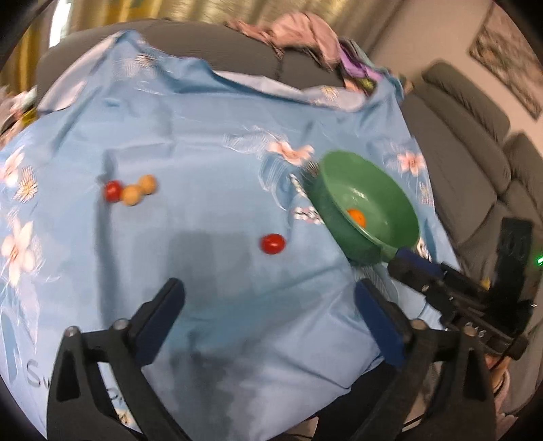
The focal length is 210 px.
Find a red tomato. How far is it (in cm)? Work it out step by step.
Location: (272, 244)
Edge pixels: (260, 247), (285, 240)
Size in the image = √((285 − 260)² + (247 − 240)²) = 26 px
Actual size ≈ 3.2 cm
Depth = focal length × actual size ÷ size in the image = 210 × 3.2 ÷ 26 = 25.8 cm
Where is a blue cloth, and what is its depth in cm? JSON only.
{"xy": [268, 339], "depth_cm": 17.1}
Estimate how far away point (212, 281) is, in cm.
21.4
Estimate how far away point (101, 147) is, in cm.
21.0
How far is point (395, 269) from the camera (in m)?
0.15
